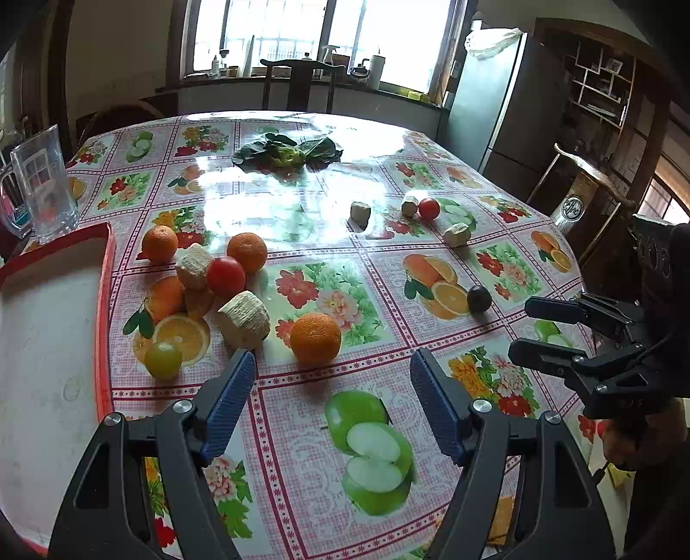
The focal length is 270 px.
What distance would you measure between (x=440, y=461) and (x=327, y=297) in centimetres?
15.8

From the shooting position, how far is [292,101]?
1.22 m

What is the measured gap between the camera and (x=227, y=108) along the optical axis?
1.23 meters

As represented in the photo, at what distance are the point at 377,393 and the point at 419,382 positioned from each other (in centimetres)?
8.0

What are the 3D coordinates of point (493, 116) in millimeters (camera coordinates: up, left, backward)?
(949, -921, -1079)

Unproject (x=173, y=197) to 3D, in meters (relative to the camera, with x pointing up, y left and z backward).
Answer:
(0.115, 0.213, -0.298)

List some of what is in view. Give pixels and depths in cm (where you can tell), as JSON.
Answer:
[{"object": "pale green grape-like fruit", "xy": [163, 359], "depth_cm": 13.9}, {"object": "clear plastic jug", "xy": [41, 185]}, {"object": "bench", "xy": [299, 88], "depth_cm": 117.6}, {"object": "red-rimmed tray", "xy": [105, 302], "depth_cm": 15.7}, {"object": "smooth red tomato", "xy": [225, 276], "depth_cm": 19.1}]

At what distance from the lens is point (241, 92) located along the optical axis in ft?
3.88

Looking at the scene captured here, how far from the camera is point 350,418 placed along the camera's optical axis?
155 mm

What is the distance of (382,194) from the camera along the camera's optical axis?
0.38 metres

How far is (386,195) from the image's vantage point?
0.38 m

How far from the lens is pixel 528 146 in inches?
43.41

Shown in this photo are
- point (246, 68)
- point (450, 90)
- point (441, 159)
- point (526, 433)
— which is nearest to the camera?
point (526, 433)

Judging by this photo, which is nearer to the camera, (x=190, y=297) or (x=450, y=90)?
(x=190, y=297)

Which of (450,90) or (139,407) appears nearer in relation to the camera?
(139,407)

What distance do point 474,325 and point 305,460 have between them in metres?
0.19

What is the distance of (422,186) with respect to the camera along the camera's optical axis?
42.6 centimetres

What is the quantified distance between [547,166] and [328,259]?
1.84 m
